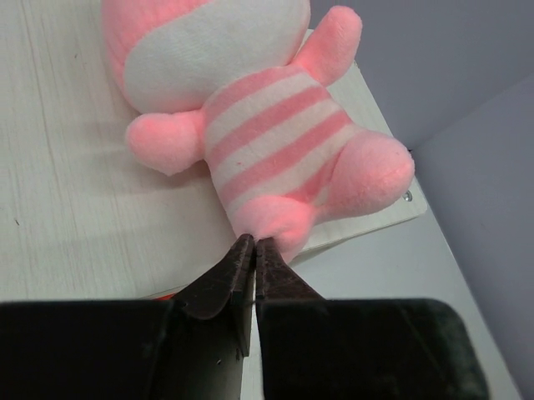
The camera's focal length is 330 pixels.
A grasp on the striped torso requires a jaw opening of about 7.4 centimetres.
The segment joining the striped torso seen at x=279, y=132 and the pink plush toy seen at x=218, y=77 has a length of 3.9 centimetres.
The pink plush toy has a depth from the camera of 15.2 centimetres.
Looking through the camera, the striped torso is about 15.4 centimetres away.
